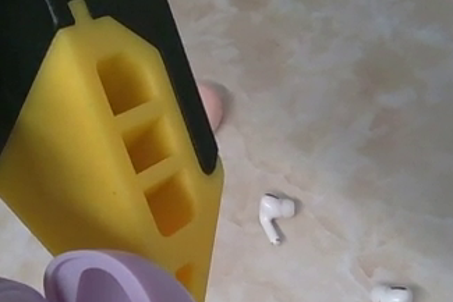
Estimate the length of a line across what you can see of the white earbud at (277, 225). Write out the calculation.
Physical size ≈ 3.0 cm
Edge pixels: (277, 196), (277, 244)
Size in pixels = 244 - 196 = 48 px
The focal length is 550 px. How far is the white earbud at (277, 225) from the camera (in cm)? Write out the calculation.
Distance from the camera = focal length × physical size / size in pixels = 550 × 3.0 / 48 = 34.4 cm
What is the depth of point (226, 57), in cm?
42.2
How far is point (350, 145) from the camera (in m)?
0.360
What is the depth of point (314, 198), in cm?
35.1
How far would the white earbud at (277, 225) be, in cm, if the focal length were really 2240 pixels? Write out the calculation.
Distance from the camera = focal length × physical size / size in pixels = 2240 × 3.0 / 48 = 140.0 cm
